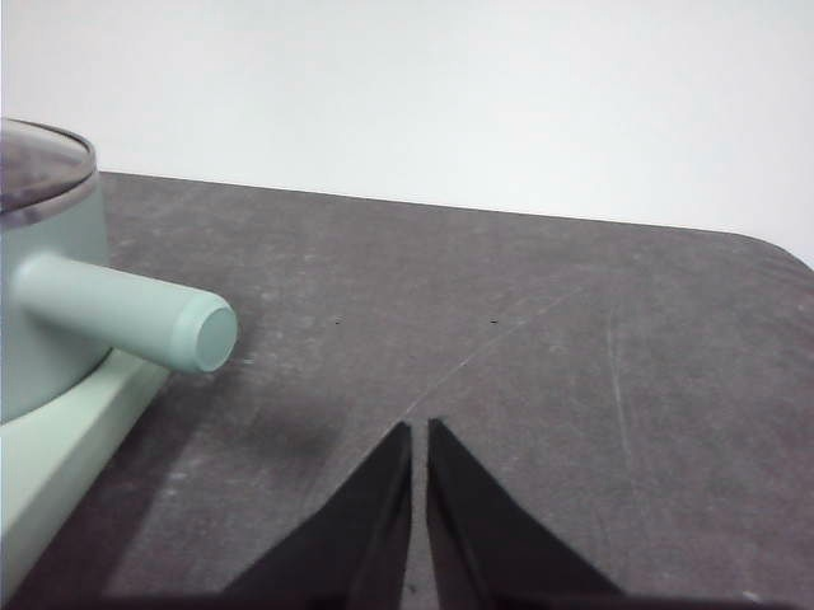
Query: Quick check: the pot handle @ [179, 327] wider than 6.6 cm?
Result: no
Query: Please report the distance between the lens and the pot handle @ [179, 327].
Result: roughly 20.2 cm
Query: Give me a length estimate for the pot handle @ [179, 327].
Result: roughly 8.7 cm
